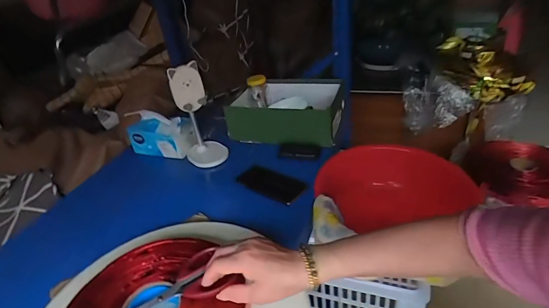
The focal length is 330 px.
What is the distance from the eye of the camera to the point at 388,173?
80.7cm

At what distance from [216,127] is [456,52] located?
111.1cm

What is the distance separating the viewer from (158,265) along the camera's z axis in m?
0.521

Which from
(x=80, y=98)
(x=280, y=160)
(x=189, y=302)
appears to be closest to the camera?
(x=189, y=302)

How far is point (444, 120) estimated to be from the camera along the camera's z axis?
130.7 cm

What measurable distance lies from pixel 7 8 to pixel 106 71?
44.9 cm

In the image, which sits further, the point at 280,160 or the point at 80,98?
the point at 80,98

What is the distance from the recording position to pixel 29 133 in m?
1.324

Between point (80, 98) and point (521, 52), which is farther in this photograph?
point (80, 98)

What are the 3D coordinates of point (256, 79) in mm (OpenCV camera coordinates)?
(-55, -229, 1025)

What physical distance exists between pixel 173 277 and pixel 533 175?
46.15 inches

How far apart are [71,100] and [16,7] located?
0.435 metres

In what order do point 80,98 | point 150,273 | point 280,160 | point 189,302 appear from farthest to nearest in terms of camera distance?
point 80,98 → point 280,160 → point 150,273 → point 189,302

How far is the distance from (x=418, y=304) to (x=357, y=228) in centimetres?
22.5

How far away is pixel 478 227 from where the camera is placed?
34.4cm

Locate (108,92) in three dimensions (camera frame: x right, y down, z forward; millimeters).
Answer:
(-666, -246, 1334)

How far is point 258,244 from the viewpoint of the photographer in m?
0.392

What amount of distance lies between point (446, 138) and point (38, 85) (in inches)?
71.41

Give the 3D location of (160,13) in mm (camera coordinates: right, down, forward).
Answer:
(-402, -500, 1178)

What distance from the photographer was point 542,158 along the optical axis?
110.7cm

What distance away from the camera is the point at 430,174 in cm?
79.7

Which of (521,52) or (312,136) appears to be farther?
(521,52)

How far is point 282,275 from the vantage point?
373 mm
